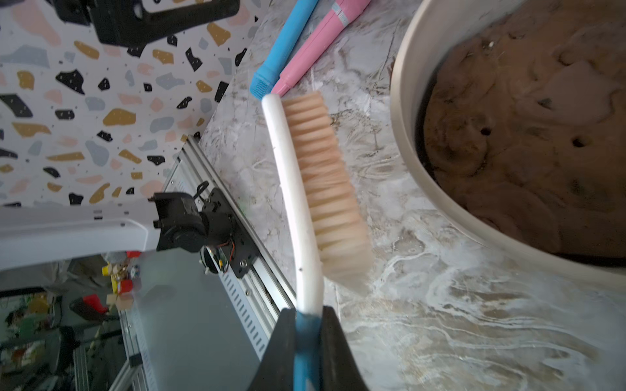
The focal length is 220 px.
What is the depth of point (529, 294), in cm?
21.8
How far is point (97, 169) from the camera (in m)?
0.54
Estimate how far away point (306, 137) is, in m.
0.11
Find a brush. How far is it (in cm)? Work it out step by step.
Position in the image: (331, 243)
Edge pixels: (291, 242), (368, 233)
Apparent size = √((368 - 291)² + (242 - 233)²) = 78 px
Actual size ≈ 3.3 cm
Depth = focal length · actual size / apparent size = 220 · 3.3 / 78 = 9.3 cm
